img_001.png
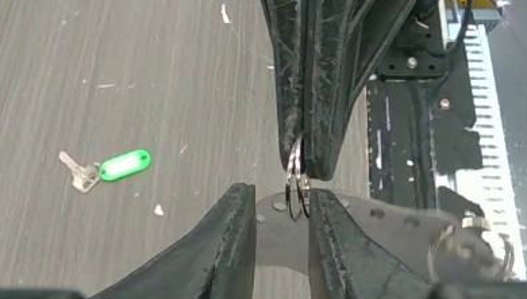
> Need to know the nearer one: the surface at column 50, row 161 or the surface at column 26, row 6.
That would be the surface at column 50, row 161.
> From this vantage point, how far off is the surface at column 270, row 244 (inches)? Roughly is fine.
It's roughly 20 inches from the lens.
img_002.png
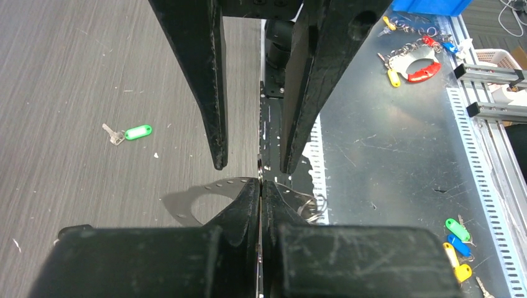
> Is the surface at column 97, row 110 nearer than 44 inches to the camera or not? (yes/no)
Yes.
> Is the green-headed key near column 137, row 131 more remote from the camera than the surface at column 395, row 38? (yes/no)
No.
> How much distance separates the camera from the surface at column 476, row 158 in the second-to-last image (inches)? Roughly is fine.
Looks like 21 inches.
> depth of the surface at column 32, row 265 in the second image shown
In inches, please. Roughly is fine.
The camera is 16 inches from the surface at column 32, row 265 in the second image shown.
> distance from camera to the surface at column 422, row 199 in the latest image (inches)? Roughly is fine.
I'd say 21 inches.
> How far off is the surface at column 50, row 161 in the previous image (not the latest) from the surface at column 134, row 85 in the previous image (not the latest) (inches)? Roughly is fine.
Close to 4 inches.
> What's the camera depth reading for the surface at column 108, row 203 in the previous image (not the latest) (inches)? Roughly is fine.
It's roughly 21 inches from the lens.
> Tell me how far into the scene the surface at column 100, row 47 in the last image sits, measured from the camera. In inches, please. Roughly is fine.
About 22 inches.
